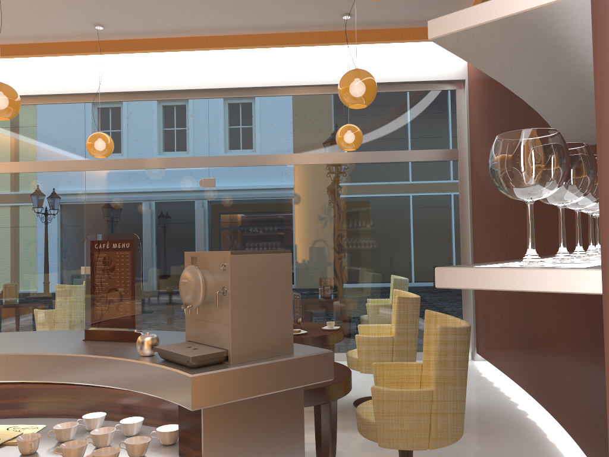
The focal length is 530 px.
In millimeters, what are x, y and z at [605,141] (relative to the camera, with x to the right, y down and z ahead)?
(412, -119, 721)

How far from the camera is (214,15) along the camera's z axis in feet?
18.9

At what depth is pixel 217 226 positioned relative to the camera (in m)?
6.79

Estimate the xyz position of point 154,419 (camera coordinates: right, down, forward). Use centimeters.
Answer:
(-53, 68, 187)

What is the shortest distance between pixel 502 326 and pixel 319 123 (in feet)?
10.8

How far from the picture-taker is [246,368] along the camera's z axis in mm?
1566

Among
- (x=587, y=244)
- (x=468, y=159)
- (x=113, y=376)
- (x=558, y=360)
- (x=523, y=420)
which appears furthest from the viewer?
(x=468, y=159)

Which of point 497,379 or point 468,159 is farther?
point 468,159

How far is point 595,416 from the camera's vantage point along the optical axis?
10.1ft

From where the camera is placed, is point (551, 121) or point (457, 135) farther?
point (457, 135)

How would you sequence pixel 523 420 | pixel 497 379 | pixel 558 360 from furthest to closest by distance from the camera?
pixel 497 379 → pixel 523 420 → pixel 558 360

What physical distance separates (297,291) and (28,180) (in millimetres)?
3830

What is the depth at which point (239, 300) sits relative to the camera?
160 cm

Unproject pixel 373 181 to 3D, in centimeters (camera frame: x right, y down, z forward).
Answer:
(88, -60, 670)

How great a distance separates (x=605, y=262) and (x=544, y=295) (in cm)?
382

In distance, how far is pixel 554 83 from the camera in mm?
1162

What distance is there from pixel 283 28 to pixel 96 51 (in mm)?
2305

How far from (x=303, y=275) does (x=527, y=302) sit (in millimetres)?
2860

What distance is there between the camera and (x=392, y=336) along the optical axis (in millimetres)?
4483

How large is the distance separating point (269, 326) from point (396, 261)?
5144mm

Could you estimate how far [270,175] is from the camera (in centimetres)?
678

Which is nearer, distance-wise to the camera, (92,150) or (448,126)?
(92,150)

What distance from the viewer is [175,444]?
5.58 ft
